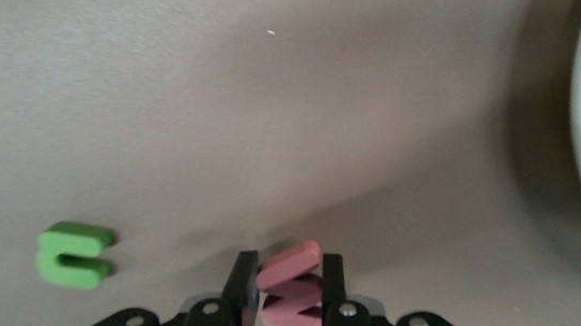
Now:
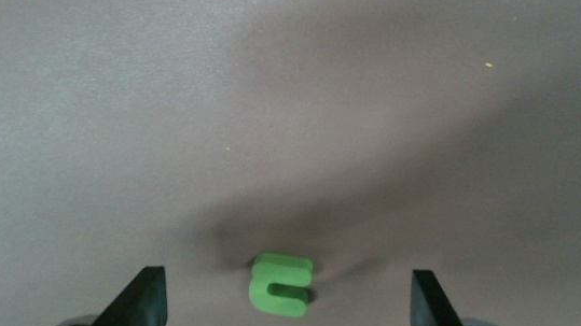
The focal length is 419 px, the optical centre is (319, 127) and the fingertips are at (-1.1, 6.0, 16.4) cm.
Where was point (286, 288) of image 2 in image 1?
[79, 259]
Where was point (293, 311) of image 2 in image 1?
[84, 283]
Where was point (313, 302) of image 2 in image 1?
[112, 276]
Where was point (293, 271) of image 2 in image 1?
[83, 242]
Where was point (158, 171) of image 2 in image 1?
out of view
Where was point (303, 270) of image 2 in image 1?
[93, 241]
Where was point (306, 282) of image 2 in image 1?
[95, 253]
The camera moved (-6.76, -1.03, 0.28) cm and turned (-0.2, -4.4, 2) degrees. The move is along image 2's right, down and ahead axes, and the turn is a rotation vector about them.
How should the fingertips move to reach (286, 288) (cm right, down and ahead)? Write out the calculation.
In image 1: (79, 259)
Lens distortion: small
With the camera's turn undone = (79, 259) rotated by (0.2, 4.4, -2) degrees = (125, 260)
Parallax in x = 125 − 286 = -161 px
Pixels from centre = 125 − 319 = -194 px
Depth = (focal length × move right − pixels from centre × move ahead) / parallax = (419 × (-6.76) − (-194) × 0.28) / (-161) = (-2832.44 − (-54.32)) / (-161) = -2778.12 / (-161) = 17.3 cm
Right of the camera = (x − centre x) × depth / focal length = (286 − 319) × 17.3 / 419 = -1.4 cm
Down from the camera = (y − centre y) × depth / focal length = (288 − 127) × 17.3 / 419 = 6.6 cm
From the fingertips = (right, down, depth) − fingertips = (-1.4, 6.6, 17.3) − (-1.1, 6.0, 16.4) = (-0.3, 0.6, 0.9) cm
Between the fingers? maybe
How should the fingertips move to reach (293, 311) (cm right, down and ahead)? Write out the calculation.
In image 1: (84, 283)
Lens distortion: small
With the camera's turn undone = (84, 283) rotated by (0.2, 4.4, -2) degrees = (130, 283)
Parallax in x = 130 − 293 = -163 px
Pixels from centre = 130 − 319 = -189 px
Depth = (focal length × move right − pixels from centre × move ahead) / parallax = (419 × (-6.76) − (-189) × 0.28) / (-163) = (-2832.44 − (-52.92)) / (-163) = -2779.52 / (-163) = 17.1 cm
Right of the camera = (x − centre x) × depth / focal length = (293 − 319) × 17.1 / 419 = -1.1 cm
Down from the camera = (y − centre y) × depth / focal length = (311 − 127) × 17.1 / 419 = 7.5 cm
From the fingertips = (right, down, depth) − fingertips = (-1.1, 7.5, 17.1) − (-1.1, 6.0, 16.4) = (0.0, 1.5, 0.7) cm
Between the fingers? maybe
